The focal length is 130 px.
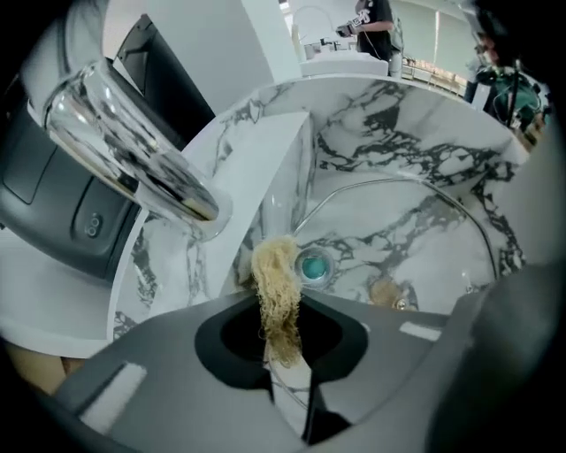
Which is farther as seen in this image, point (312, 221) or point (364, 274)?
point (312, 221)

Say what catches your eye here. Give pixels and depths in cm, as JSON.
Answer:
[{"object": "beige scrubber", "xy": [277, 282], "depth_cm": 8.6}]

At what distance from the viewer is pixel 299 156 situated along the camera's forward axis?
0.15 meters

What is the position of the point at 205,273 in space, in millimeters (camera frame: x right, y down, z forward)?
(-57, 39, 92)

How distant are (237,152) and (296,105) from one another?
0.12 m

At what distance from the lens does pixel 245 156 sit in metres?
0.14

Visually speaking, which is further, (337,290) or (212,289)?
(337,290)

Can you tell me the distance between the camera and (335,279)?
0.571 feet

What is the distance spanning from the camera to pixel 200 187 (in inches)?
3.49

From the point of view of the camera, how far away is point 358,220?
0.647ft

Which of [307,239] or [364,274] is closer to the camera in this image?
[364,274]

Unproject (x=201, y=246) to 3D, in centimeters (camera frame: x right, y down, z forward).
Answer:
(-6.7, 2.0, 10.4)

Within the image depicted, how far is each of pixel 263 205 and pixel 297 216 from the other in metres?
0.10

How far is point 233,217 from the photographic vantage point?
0.11 meters

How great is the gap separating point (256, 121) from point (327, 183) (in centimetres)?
16.8

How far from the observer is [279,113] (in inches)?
7.15

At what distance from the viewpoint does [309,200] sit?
23.5cm

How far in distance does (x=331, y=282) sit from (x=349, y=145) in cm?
22.1
